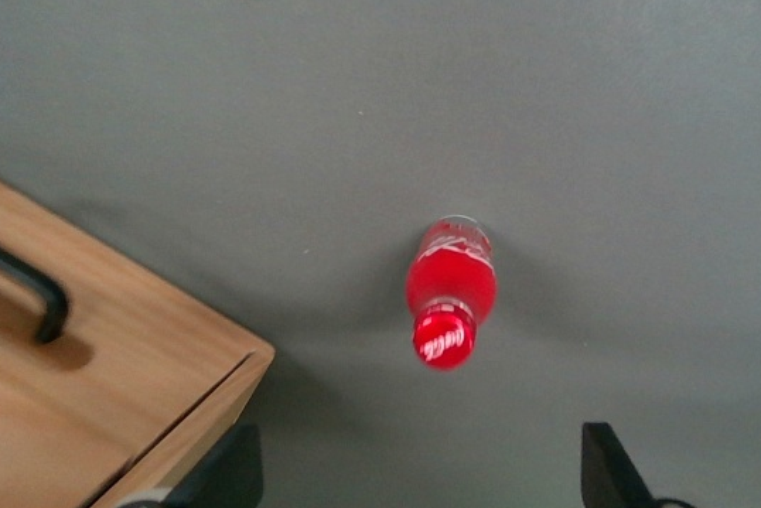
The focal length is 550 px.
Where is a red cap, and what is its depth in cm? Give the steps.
Pixel: (444, 327)
Opposite edges: (440, 370), (447, 303)
Size in pixels = √((447 − 440)² + (370 − 303)²) = 67 px
Actual size ≈ 2.8 cm
Distance = focal length × actual size / size in pixels = 550 × 2.8 / 67 = 23.0 cm
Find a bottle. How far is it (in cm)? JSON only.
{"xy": [450, 285], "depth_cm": 26.3}
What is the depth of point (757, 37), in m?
0.38
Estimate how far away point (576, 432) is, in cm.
44.9
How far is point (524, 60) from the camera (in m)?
0.39
